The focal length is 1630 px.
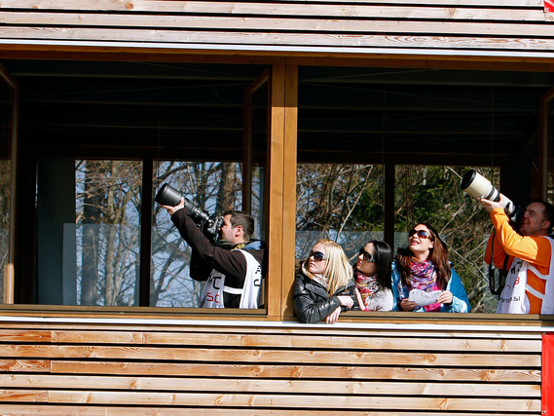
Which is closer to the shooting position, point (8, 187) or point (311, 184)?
point (8, 187)

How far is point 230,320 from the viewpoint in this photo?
956cm

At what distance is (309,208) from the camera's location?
13.2m

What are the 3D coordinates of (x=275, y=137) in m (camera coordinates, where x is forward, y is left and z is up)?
(9.67, 0.01, 0.42)

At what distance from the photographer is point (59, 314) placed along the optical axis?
377 inches

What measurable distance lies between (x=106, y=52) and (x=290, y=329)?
77.0 inches

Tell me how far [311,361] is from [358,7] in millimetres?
2088

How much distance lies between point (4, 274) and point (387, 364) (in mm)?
2674

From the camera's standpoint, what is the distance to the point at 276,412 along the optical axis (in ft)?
31.0

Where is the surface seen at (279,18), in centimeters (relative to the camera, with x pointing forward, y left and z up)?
(950, -2, 110)

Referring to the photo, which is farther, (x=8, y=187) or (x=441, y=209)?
(x=441, y=209)

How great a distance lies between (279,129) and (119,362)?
167 centimetres

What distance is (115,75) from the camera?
1201 cm

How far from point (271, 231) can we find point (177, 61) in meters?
1.15

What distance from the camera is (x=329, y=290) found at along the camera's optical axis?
9.52 meters

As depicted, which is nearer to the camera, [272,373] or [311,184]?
[272,373]

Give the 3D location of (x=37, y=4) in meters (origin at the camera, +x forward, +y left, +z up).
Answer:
(9.45, 1.39, 1.18)

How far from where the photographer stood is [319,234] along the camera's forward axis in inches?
527

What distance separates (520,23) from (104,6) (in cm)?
244

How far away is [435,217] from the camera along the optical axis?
13.7m

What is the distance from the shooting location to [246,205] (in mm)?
11462
